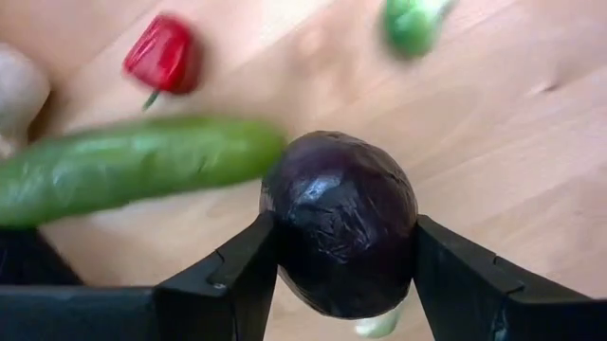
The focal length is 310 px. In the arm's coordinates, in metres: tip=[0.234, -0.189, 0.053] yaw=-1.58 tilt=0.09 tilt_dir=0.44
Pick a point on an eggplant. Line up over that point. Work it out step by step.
Eggplant: pixel (340, 224)
Where the gripper would land: (334, 226)
Gap right in the picture ~ 0.001 m
Gap up in the picture ~ 0.011 m
Picture right, in the arm's axes = (cos(yaw), sin(yaw)) = (cos(-1.58), sin(-1.58)) = (-0.009, -1.000)
Picture up, in the arm's axes = (-sin(yaw), cos(yaw)) = (1.000, -0.009)
Move = gap right * picture right + gap up * picture up = 0.001 * (-0.009, -1.000) + 0.011 * (1.000, -0.009) = (0.011, -0.001) m
Goal = tip + move = (0.234, -0.189) + (0.011, -0.001) = (0.245, -0.190) m
Length of the move = sqrt(0.011**2 + (-0.001)**2) = 0.011 m
Lined up before moving (within 0.02 m)? 0.011 < 0.02, so yes
